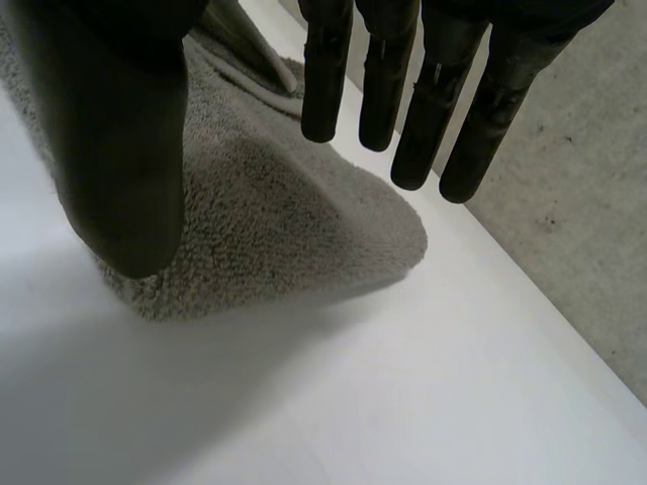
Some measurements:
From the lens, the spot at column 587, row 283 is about 55 cm away.
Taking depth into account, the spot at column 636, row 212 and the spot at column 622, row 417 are 26 cm apart.
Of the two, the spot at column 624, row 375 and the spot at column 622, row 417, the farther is the spot at column 624, row 375.
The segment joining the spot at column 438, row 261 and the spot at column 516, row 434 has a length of 18 cm.
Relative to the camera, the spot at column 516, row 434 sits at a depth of 32 cm.
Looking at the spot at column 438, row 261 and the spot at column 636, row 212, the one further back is the spot at column 636, row 212.
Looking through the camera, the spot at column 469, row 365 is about 34 cm away.
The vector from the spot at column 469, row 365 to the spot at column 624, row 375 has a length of 35 cm.
